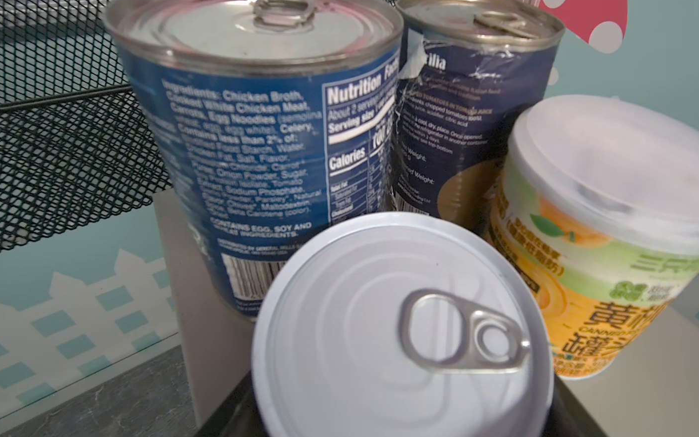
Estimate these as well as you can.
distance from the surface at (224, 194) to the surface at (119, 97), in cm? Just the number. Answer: 13.3
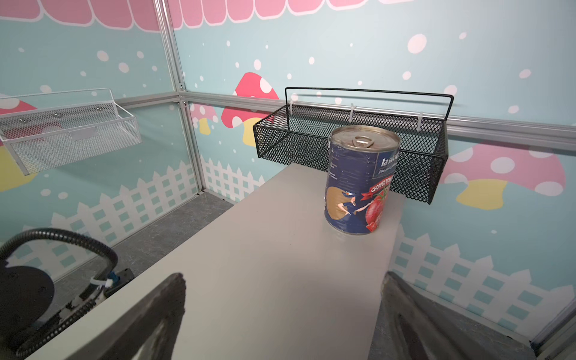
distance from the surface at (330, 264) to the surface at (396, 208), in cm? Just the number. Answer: 14.2
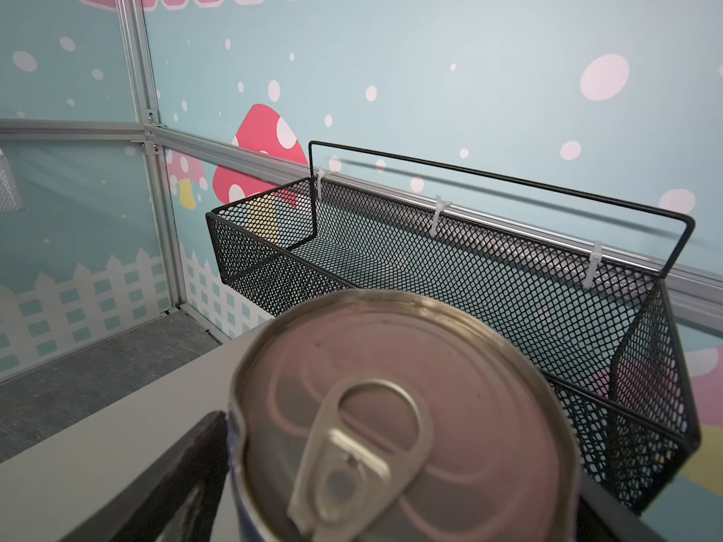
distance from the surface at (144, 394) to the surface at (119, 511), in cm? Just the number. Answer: 15.3
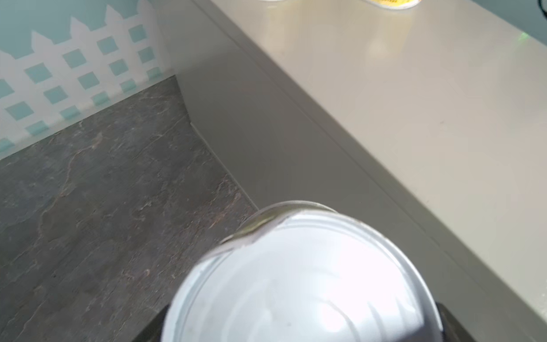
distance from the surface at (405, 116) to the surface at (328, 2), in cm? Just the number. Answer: 12.9
